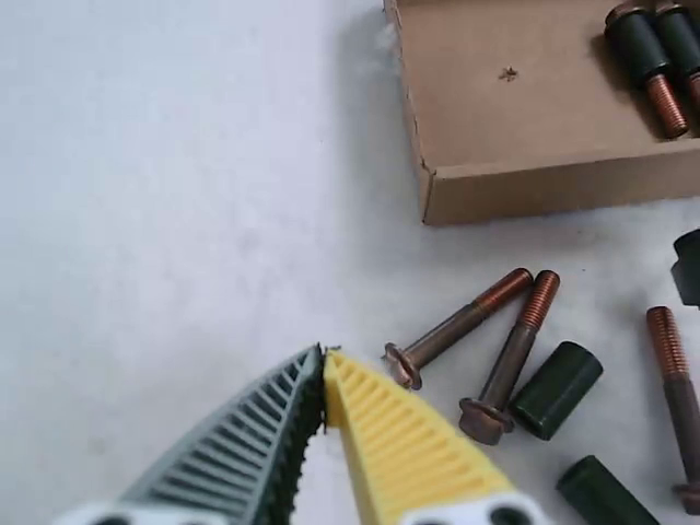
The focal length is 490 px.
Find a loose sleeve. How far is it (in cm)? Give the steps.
Position in the image: (558, 389)
Edges: (525, 426), (588, 351)
Span in the image = √((588 − 525)² + (426 − 351)²) = 98 px
Physical span ≈ 3.7 cm
Distance = focal length × physical span / span in the image = 490 × 3.7 / 98 = 18.5 cm
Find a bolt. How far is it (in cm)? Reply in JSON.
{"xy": [459, 326], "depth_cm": 20.0}
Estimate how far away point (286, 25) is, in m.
0.288
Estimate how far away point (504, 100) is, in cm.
25.1
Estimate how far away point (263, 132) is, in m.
0.255
